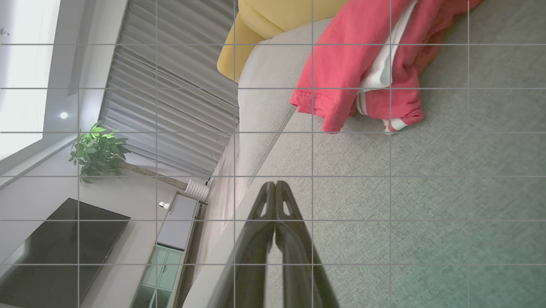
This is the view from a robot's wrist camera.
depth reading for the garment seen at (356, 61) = 0.17 meters
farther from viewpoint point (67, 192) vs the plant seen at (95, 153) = the plant seen at (95, 153)
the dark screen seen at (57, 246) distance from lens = 1.91 meters
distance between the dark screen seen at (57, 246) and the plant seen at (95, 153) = 1.40 meters
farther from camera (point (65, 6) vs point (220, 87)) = point (220, 87)
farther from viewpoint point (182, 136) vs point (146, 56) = point (182, 136)
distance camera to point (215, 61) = 3.45 meters
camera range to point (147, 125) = 3.74 meters
